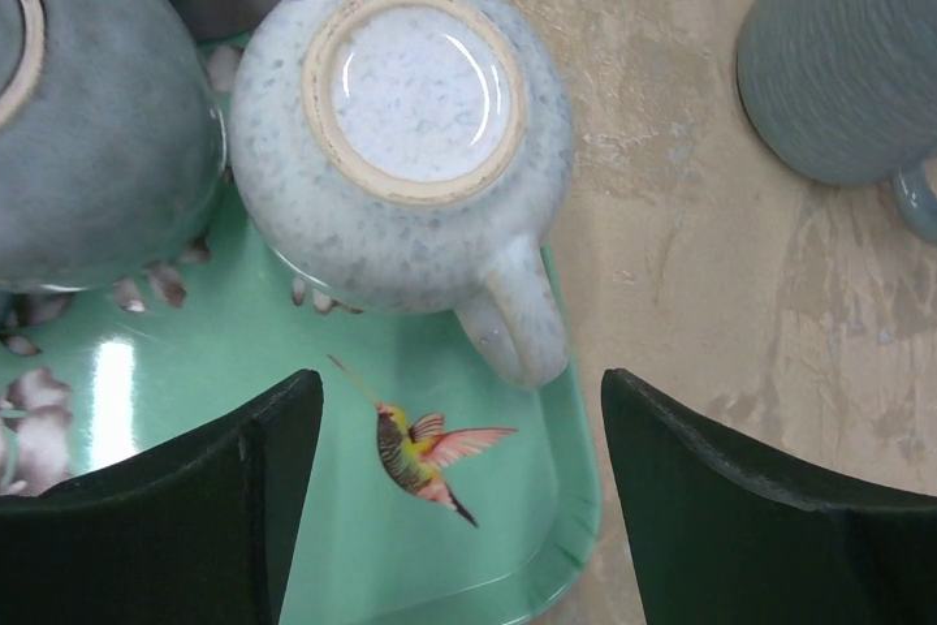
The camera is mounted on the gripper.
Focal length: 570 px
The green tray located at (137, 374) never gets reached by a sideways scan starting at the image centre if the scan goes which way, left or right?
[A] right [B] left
[A] right
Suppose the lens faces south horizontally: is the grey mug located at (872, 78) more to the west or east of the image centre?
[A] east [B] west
[B] west
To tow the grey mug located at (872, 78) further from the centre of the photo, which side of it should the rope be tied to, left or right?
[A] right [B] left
[A] right
